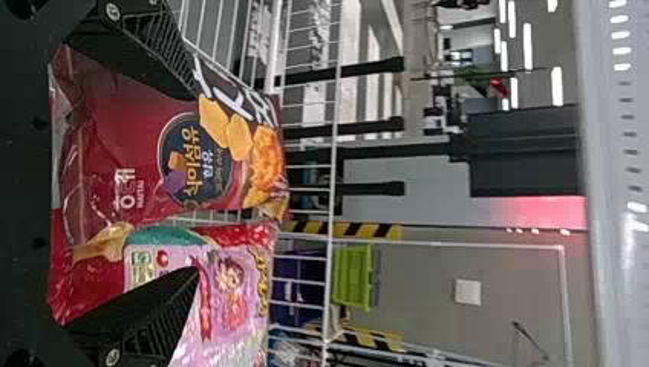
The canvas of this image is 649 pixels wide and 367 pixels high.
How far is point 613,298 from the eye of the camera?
272mm

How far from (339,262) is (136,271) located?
1.632m

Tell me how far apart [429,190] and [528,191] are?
32.16 inches

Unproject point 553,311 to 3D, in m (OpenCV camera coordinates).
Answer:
(1.124, 0.649, 1.653)

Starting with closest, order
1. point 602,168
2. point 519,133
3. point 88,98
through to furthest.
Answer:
point 88,98 < point 602,168 < point 519,133

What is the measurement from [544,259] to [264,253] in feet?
6.002

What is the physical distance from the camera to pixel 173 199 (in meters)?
0.226

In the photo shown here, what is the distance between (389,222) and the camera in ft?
6.790

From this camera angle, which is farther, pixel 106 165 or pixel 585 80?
pixel 585 80

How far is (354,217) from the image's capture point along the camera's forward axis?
215.9cm

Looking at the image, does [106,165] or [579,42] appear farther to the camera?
[579,42]

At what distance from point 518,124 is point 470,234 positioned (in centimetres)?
85.5

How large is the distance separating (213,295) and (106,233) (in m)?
0.104

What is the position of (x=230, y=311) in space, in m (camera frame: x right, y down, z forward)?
(-0.084, 0.110, 0.281)

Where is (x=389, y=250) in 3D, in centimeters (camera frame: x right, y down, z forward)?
(36.2, 41.0, 200.4)

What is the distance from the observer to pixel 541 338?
164.6cm

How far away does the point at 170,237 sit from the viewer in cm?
24.1

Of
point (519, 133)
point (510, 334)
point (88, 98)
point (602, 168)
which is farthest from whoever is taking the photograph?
point (510, 334)

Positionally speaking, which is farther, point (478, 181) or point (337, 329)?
point (337, 329)

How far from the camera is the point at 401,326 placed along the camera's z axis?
6.227 feet

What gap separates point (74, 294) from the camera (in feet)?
0.618

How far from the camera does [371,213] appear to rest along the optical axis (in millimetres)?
2122

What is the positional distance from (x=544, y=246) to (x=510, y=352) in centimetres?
56.8
